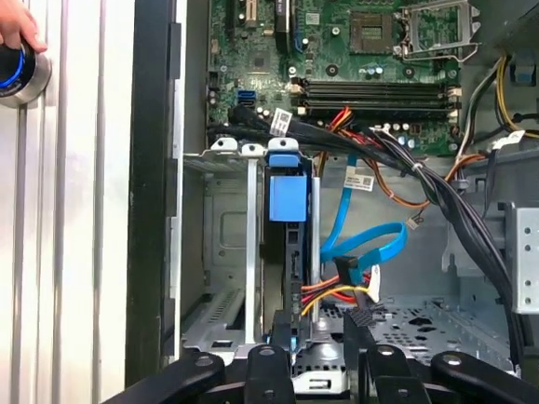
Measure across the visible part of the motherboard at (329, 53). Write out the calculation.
Real span ≈ 23.2 cm
Edges: (210, 51), (454, 56)
Span in the image = √((454 - 210)² + (56 - 51)²) = 244 px
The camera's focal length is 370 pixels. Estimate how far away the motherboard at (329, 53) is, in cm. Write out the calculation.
Depth = focal length × real span / span in the image = 370 × 23.2 / 244 = 35.2 cm
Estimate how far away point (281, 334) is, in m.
0.133
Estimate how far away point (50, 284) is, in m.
0.369
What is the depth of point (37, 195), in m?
0.372
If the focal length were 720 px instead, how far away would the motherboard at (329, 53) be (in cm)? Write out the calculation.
Depth = focal length × real span / span in the image = 720 × 23.2 / 244 = 68.5 cm
